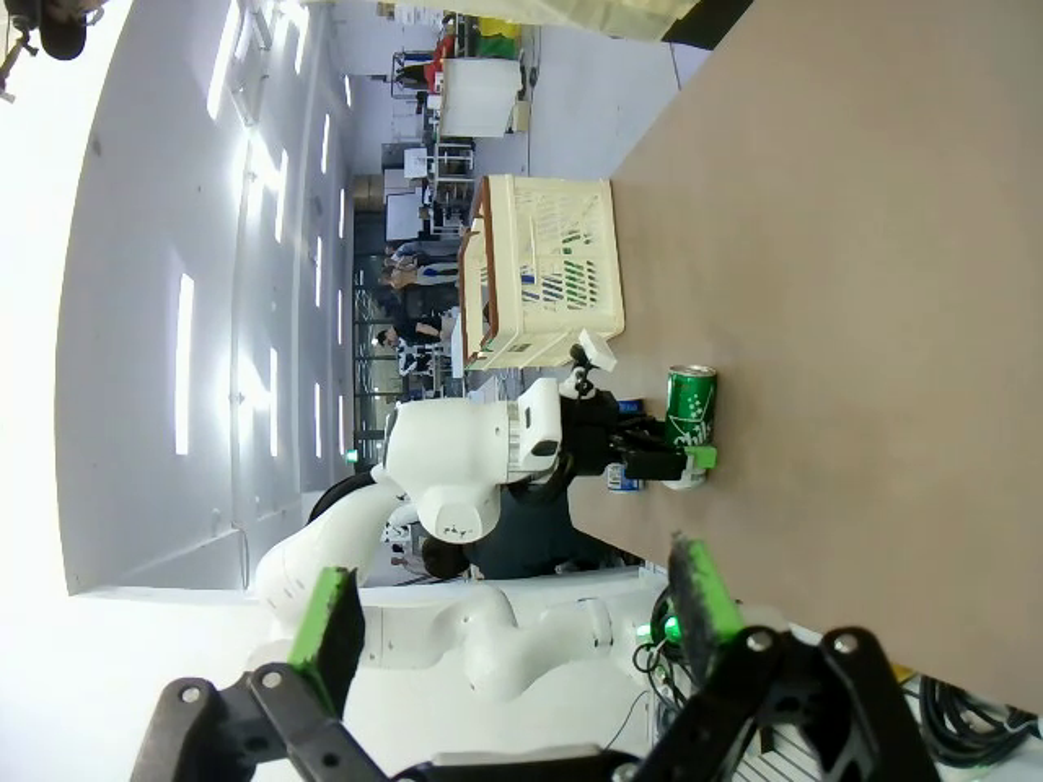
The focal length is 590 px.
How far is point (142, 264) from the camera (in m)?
2.457
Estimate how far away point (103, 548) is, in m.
2.031
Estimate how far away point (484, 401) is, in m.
0.598
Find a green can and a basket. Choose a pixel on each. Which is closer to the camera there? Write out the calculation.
Green can: pixel (693, 383), depth ≈ 60.6 cm
Basket: pixel (538, 253), depth ≈ 85.1 cm
Comparison: 60.6 < 85.1
Answer: green can
